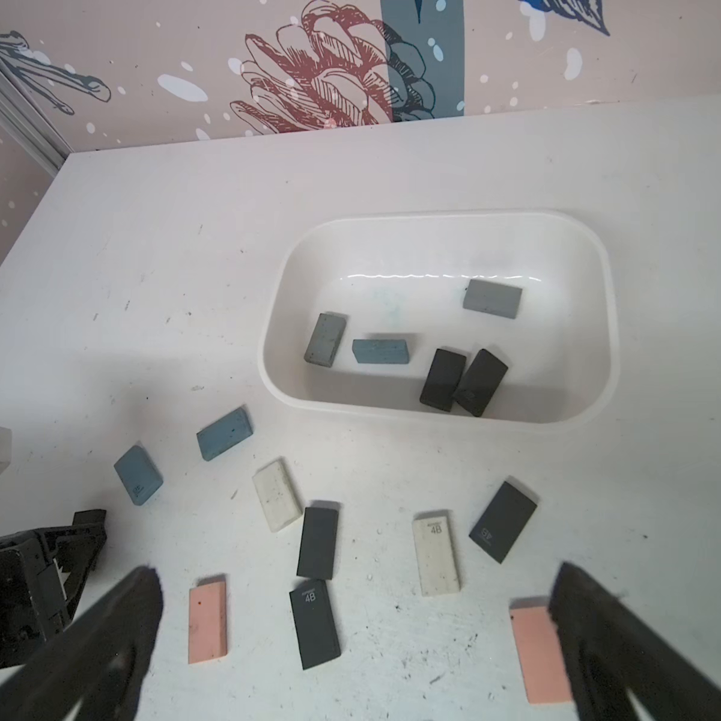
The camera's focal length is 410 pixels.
Measured at the fingertips, my distance to the storage box located at (604, 298) is 0.26 m.
